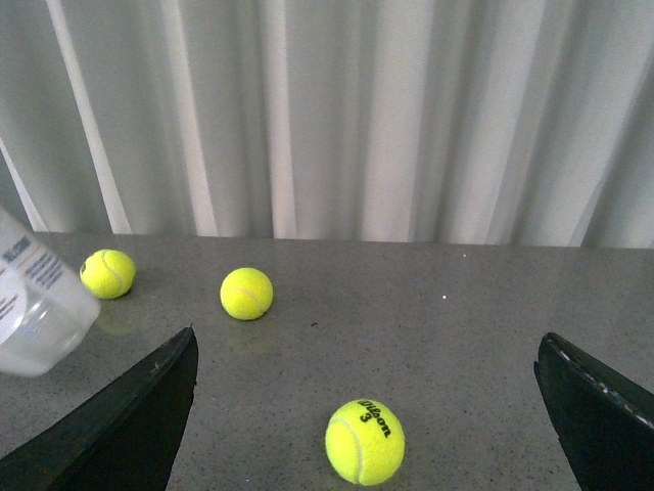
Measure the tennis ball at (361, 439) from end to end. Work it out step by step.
Actual size ≈ 6.4 cm
Endpoints: (335, 413), (394, 472)
Size in pixels = √((394 - 335)² + (472 - 413)²) = 83 px
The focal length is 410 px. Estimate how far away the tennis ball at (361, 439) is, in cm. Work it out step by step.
Distance from the camera = focal length × actual size / size in pixels = 410 × 6.4 / 83 = 31.6 cm
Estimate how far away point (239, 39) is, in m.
0.586
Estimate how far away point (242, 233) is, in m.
0.752
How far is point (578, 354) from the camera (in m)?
0.087
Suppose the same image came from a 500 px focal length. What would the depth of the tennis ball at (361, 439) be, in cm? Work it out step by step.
Distance from the camera = focal length × actual size / size in pixels = 500 × 6.4 / 83 = 38.6 cm
